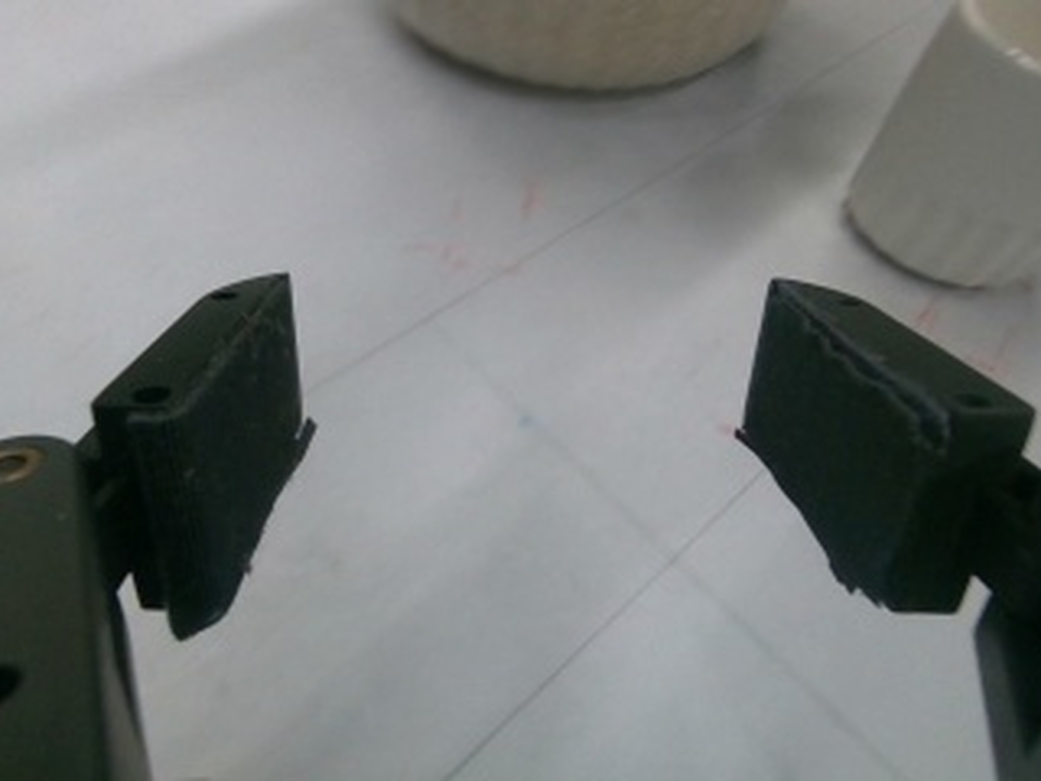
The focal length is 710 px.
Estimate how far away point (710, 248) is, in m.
0.224
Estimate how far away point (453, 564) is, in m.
0.162
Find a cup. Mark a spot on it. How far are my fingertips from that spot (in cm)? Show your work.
Where the fingertips would meet: pixel (509, 360), depth ≈ 10.8 cm
Cup: pixel (577, 43), depth ≈ 23.2 cm
Forward = object depth - fingertip depth = 23.2 - 10.8 = 12.4 cm
Right of the fingertips ≈ 2.8 cm
Down from the fingertips ≈ -11.0 cm
Straight-line distance = √(forward² + right² + down²) = √(12.4² + 2.8² + (-11.0)²) = 16.8 cm
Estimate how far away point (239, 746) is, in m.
0.137
